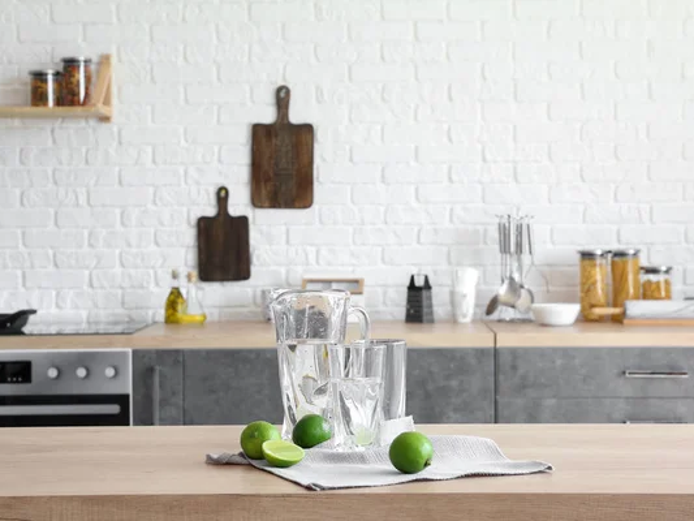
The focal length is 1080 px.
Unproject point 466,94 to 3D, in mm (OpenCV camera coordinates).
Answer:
(510, -707, 4608)

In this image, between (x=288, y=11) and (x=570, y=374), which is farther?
(x=288, y=11)

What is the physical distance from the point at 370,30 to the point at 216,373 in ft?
5.38

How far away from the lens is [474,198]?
4608 mm

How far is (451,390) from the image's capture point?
3.91 m

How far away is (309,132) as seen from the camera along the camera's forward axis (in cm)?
461

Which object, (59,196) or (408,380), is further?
(59,196)

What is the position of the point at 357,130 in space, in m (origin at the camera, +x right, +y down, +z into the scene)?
(0.04, -0.55, 4.62)

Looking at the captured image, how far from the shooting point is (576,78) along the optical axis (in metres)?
4.59

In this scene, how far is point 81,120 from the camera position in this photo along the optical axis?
466cm

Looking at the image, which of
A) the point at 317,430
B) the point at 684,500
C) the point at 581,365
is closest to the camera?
the point at 684,500

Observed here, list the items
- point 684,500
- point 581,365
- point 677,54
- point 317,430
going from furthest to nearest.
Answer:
point 677,54 → point 581,365 → point 317,430 → point 684,500

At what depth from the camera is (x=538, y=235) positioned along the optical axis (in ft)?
15.1

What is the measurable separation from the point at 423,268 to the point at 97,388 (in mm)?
1482

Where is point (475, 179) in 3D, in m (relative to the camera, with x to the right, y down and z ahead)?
(0.55, -0.35, 4.61)

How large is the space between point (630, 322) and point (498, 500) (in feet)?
8.75

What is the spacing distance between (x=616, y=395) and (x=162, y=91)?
7.43 feet

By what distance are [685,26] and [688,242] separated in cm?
91

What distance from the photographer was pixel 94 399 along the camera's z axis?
3.93 metres

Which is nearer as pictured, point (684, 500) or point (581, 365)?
point (684, 500)

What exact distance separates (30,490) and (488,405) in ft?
7.97

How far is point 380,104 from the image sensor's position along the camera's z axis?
4.62 metres

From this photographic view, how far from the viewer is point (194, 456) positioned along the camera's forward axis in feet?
6.48
